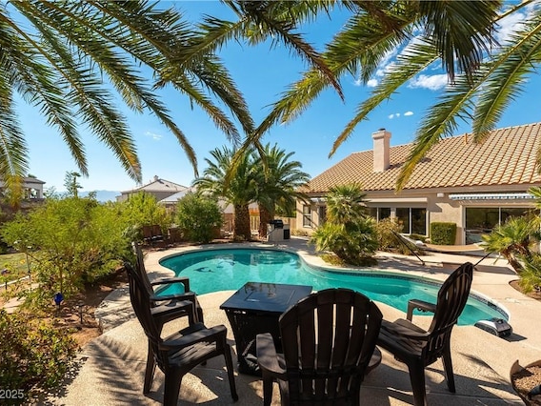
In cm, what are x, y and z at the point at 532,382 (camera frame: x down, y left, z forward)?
(238, -349, 365)

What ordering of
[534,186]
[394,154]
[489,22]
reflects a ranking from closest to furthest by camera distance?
[489,22] → [534,186] → [394,154]

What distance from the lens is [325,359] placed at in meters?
2.32

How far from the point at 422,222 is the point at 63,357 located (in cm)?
1587

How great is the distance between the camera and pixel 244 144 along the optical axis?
5443 millimetres

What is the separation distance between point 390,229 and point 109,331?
12.1 metres

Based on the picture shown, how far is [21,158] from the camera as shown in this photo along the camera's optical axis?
5799 millimetres

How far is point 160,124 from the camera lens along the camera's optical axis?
18.9 feet

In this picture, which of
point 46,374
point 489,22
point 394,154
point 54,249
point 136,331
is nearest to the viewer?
point 489,22

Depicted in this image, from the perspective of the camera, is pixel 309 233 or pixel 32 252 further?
pixel 309 233

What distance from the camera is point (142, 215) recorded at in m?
16.0

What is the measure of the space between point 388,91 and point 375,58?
771 mm

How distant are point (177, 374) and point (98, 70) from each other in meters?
4.96

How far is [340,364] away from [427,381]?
1.90 meters

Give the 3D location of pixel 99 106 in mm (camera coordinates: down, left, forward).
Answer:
(-1815, 3203, 5304)

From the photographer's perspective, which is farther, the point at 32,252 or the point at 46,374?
the point at 32,252

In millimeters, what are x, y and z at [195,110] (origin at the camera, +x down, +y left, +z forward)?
(-1889, 1515, 5711)

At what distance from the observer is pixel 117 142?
587 centimetres

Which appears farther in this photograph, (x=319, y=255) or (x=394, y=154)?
(x=394, y=154)

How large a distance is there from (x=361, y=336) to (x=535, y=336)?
468 centimetres

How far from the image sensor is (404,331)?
3.21m

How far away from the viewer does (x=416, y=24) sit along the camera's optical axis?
12.3 ft

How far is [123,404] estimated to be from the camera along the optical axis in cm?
306
